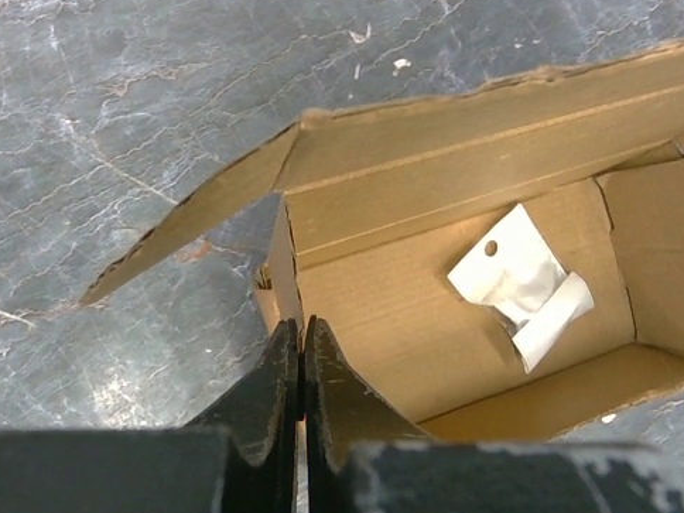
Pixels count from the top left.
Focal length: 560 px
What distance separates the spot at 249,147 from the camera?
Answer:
Estimated at 25.8 centimetres.
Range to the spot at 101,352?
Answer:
23.6 centimetres.
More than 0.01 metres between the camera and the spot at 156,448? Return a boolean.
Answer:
True
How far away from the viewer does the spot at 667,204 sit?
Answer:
25.4 centimetres, roughly.
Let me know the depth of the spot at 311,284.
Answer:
Its depth is about 24.3 centimetres.
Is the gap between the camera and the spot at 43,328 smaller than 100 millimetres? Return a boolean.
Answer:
False
